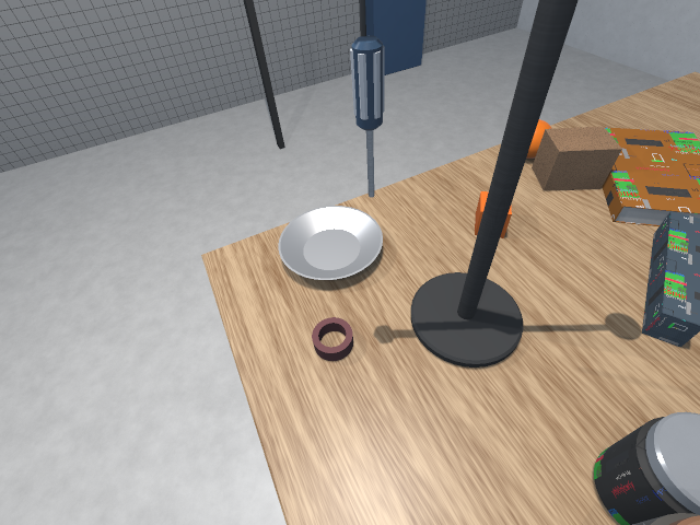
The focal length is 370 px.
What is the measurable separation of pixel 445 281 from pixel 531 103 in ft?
0.872

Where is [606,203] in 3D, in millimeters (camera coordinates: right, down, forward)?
(396, -90, 574)

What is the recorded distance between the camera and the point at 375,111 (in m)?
0.246

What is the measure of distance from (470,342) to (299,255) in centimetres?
25.9

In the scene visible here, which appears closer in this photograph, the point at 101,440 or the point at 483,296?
the point at 483,296

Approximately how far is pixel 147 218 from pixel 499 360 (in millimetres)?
1787

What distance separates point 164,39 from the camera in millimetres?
2072

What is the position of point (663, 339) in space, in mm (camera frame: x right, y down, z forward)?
(351, 86, 416)

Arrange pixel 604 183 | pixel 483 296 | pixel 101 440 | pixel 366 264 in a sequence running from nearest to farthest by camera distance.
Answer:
1. pixel 483 296
2. pixel 366 264
3. pixel 604 183
4. pixel 101 440

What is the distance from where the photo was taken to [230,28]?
7.161ft

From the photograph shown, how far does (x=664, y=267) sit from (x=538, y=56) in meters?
0.358

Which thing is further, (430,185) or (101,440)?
(101,440)

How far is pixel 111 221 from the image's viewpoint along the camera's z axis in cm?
176.2

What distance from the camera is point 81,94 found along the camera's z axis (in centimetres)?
205.8

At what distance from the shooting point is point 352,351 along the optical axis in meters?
0.435

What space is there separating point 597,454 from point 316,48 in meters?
2.711

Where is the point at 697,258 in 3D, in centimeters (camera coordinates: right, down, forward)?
(40.9, -0.5, 43.8)

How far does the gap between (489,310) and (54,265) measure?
1.833 metres

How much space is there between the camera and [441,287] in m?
0.472

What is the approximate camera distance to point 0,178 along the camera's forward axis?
6.814ft

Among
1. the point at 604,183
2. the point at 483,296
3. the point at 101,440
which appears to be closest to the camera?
the point at 483,296

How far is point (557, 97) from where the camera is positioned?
227.7 cm

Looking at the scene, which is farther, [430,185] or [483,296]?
[430,185]
